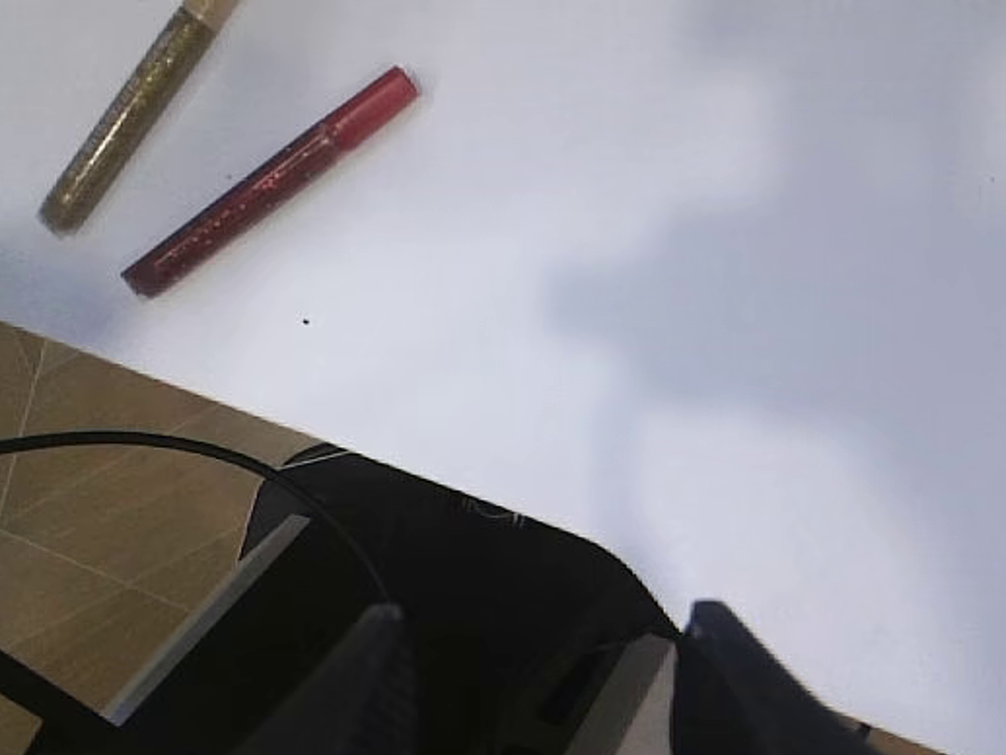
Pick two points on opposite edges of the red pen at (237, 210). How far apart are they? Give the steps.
True size ≈ 13.0 cm
Endpoints: (135, 289), (409, 78)
Apparent size = sqrt((409 - 135)^2 + (289 - 78)^2) = 346 px
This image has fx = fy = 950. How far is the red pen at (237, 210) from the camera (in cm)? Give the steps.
Distance = focal length * true size / apparent size = 950 * 13.0 / 346 = 35.7 cm
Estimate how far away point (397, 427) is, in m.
0.346
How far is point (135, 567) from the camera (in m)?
1.260
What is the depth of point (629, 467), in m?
0.327
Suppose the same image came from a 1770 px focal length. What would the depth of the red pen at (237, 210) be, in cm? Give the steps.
Distance = focal length * true size / apparent size = 1770 * 13.0 / 346 = 66.5 cm
